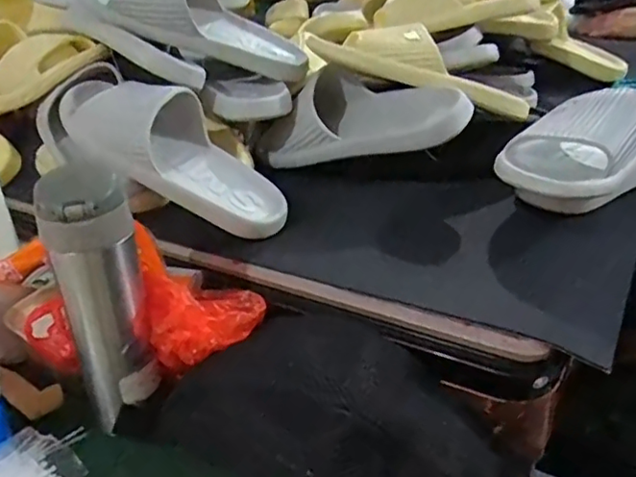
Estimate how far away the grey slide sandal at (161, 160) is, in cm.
60.8
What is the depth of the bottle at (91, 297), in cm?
48.3
